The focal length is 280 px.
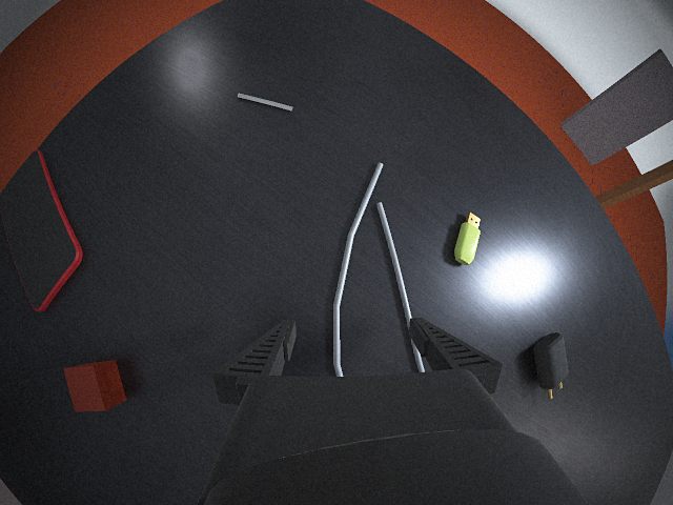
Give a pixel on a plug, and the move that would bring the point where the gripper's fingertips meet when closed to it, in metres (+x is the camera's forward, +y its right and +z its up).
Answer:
(467, 240), offset (0.061, 0.095, 0.050)

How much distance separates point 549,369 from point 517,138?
0.847ft

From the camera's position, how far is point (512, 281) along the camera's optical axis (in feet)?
0.73

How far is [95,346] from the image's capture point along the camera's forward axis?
0.461 feet

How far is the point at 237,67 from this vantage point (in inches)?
8.32

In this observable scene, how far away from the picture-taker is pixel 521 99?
1.78m

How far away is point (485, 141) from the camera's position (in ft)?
0.83

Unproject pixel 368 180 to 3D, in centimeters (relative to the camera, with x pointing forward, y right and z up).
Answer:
(21.0, 2.5, 5.5)

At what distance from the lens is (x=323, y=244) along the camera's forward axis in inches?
7.56

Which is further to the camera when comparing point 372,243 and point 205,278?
point 372,243

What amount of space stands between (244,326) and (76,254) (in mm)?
141

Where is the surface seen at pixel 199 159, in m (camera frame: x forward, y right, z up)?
(0.186, -0.103, 0.070)

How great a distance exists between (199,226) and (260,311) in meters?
0.07

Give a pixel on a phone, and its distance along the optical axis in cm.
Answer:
(38, 231), 13.6 cm

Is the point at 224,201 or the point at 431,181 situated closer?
the point at 224,201

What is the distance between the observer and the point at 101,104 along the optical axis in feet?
0.58

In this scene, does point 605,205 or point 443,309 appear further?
point 605,205

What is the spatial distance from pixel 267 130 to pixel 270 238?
0.289ft

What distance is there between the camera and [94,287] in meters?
0.15

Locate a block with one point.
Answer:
[95, 386]
